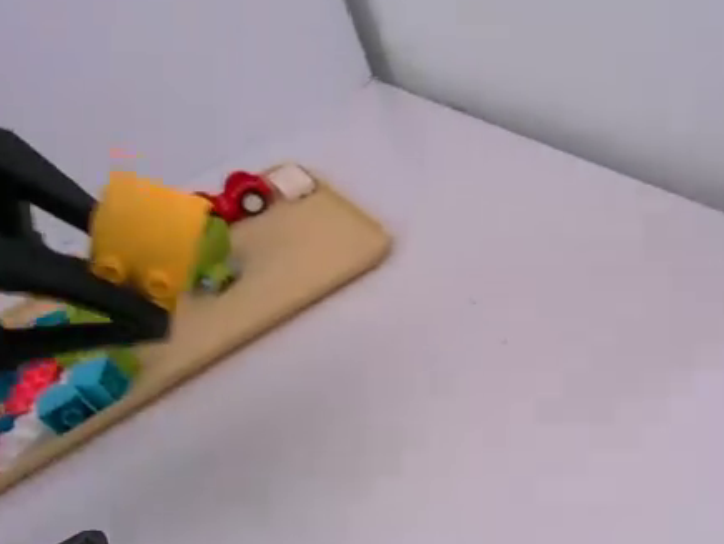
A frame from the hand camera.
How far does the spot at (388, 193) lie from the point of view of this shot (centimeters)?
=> 63.1cm
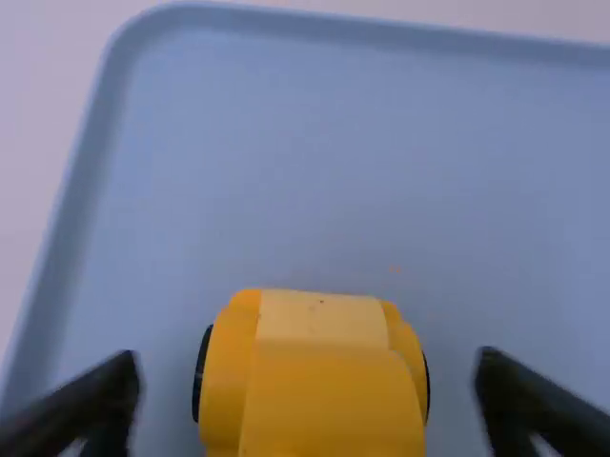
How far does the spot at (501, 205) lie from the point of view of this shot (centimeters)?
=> 15.3cm
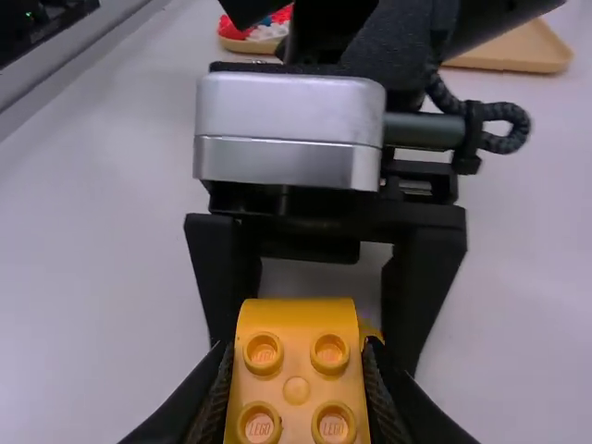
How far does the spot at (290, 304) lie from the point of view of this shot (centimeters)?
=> 10.4cm
